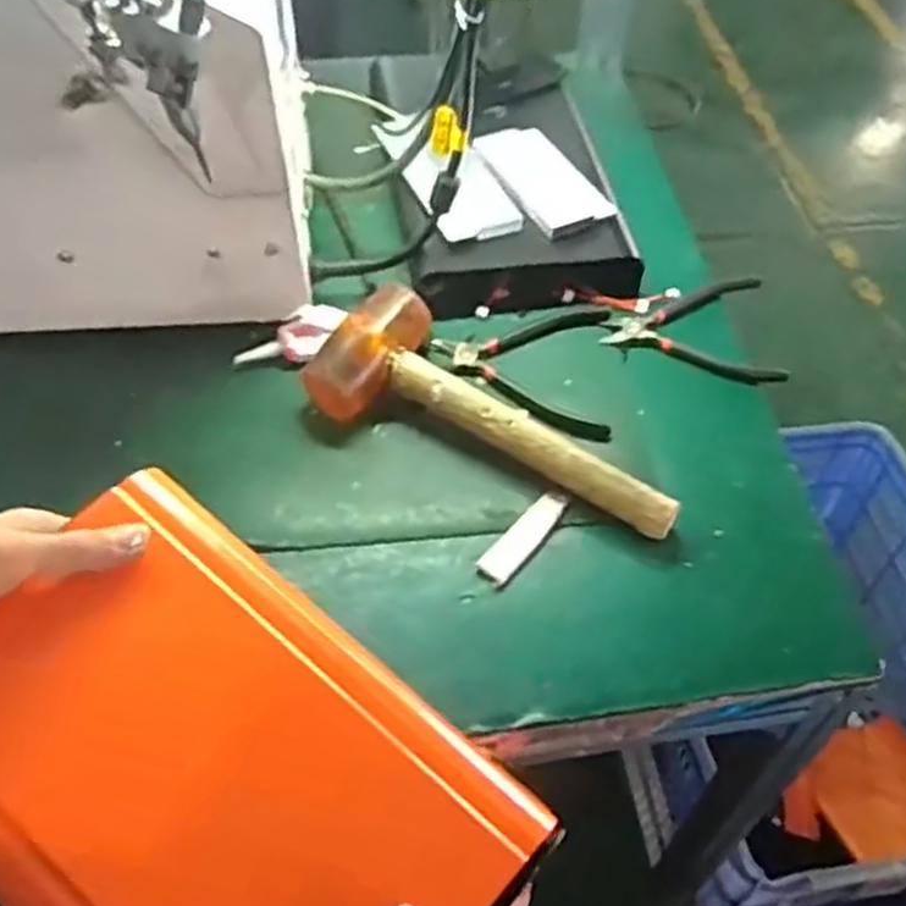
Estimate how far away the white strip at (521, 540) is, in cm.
62.2
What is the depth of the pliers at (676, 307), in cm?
74.2
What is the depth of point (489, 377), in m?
0.709
